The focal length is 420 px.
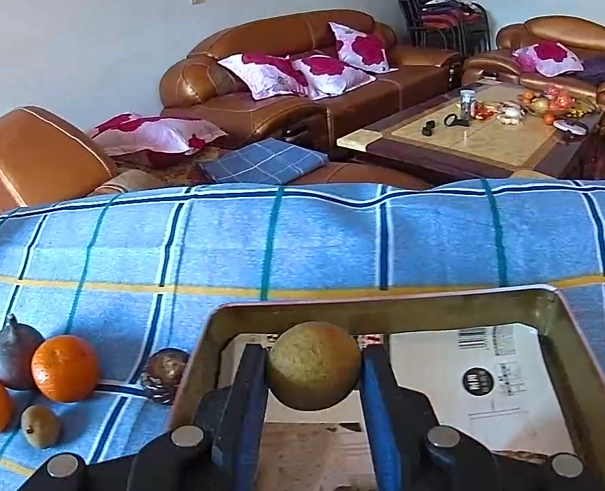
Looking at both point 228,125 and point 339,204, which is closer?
point 339,204

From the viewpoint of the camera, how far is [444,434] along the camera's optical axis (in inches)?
3.05

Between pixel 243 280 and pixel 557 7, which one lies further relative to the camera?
pixel 557 7

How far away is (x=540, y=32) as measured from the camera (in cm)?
275.5

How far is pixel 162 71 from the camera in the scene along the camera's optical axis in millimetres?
2322

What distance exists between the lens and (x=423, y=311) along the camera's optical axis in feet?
0.752

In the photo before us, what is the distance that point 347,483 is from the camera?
17.8cm

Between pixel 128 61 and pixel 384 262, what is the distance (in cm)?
242.9

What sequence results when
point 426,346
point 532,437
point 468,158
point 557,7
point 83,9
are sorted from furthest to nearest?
point 557,7 > point 83,9 > point 468,158 > point 426,346 > point 532,437

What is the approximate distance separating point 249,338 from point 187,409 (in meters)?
0.071

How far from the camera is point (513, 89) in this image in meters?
1.889

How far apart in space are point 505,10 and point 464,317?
4110 millimetres

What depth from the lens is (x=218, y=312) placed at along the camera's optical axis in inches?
9.05

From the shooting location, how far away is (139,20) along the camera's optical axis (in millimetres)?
2085

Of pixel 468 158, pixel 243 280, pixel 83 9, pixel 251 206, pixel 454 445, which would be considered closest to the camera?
pixel 454 445

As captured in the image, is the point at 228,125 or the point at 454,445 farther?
the point at 228,125

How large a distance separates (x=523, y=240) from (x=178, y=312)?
24.1 cm

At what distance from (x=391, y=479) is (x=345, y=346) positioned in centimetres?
4.7

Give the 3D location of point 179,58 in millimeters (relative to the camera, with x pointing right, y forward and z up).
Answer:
(-780, 2366, 1176)

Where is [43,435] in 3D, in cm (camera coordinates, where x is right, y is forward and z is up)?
(-15.7, 19.8, -11.5)

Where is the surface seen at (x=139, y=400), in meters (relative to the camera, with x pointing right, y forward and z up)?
(-0.103, 0.236, -0.097)

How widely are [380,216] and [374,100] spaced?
2.192 meters

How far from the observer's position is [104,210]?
33.4 cm
